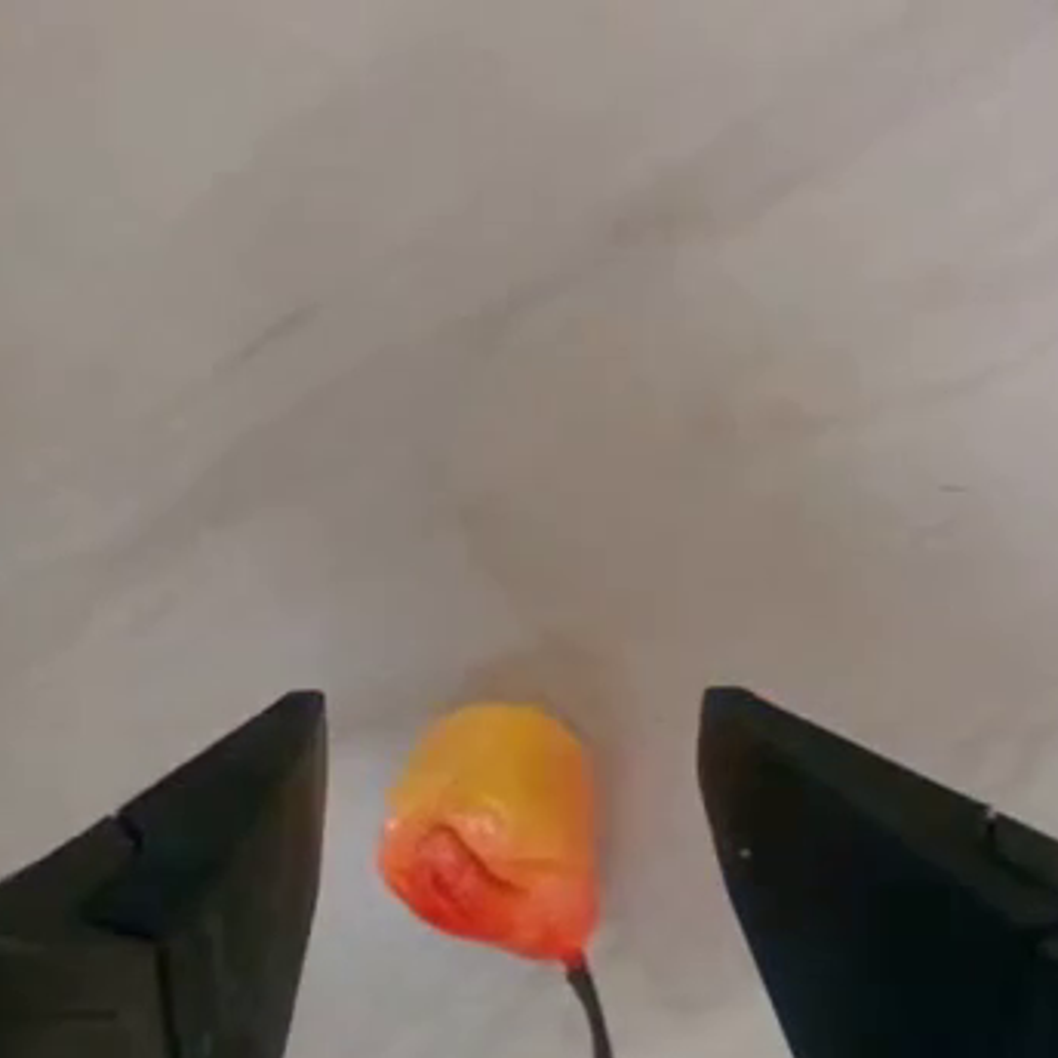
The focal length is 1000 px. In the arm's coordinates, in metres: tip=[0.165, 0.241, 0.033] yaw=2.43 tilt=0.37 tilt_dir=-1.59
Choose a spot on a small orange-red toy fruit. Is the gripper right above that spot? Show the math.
Small orange-red toy fruit: pixel (496, 822)
Spot straight below the gripper: (544, 672)
Offset right in the image ~ -0.004 m
Offset up in the image ~ -0.015 m
Image right, in the arm's axes = (cos(yaw), sin(yaw)) = (cos(2.43), sin(2.43)) = (-0.757, 0.653)
Image up, in the arm's axes = (-sin(yaw), cos(yaw)) = (-0.653, -0.757)
Move = offset right * image right + offset up * image up = -0.004 * (-0.757, 0.653) + (-0.015) * (-0.653, -0.757) = (0.013, 0.009) m
Goal = tip + move = (0.165, 0.241) + (0.013, 0.009) = (0.178, 0.250) m
Length of the move = sqrt(0.013**2 + 0.009**2) = 0.016 m
Lined up (within 0.02 m)? 0.016 < 0.02, so yes
